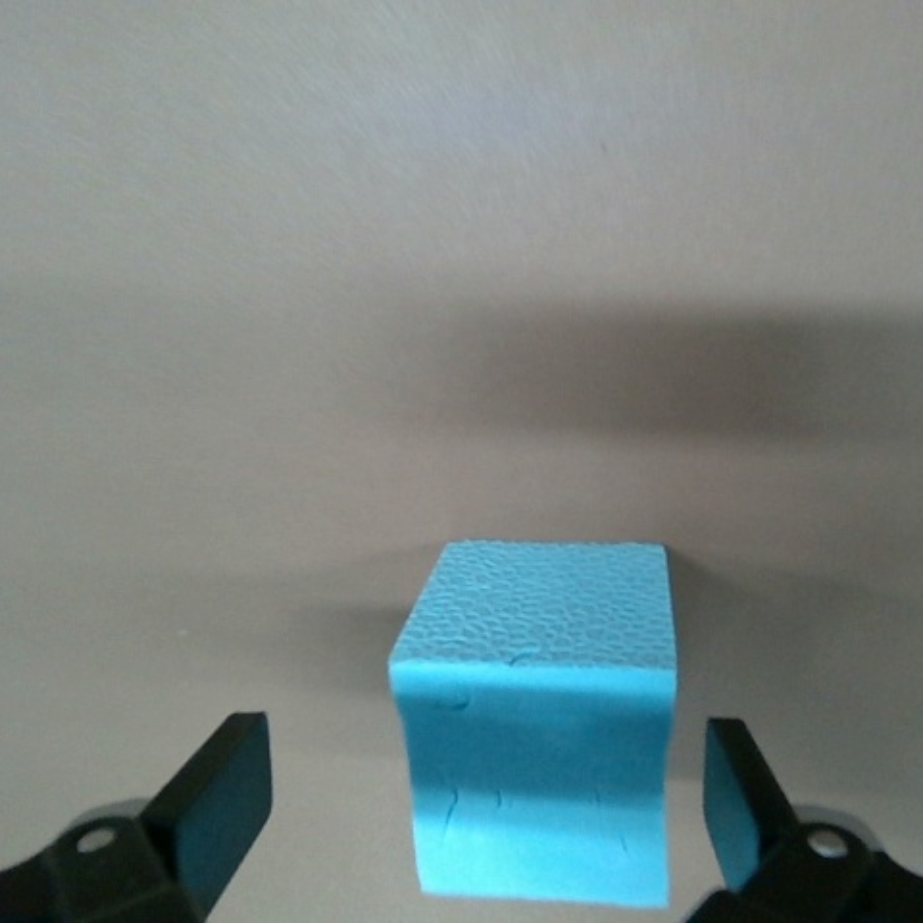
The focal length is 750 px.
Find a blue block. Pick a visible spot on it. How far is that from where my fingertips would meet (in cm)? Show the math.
Where the fingertips would meet: pixel (494, 735), depth ≈ 16.4 cm
Blue block: pixel (531, 662), depth ≈ 15.9 cm
Ahead = object depth - fingertip depth = 15.9 - 16.4 = -0.5 cm
Right of the fingertips ≈ 0.8 cm
Down from the fingertips ≈ -1.7 cm
Total distance = √(ahead² + right² + down²) = √((-0.5)² + 0.8² + (-1.7)²) = 1.9 cm
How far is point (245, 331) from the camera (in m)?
0.20
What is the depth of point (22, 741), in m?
0.25
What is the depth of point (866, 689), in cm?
21.4
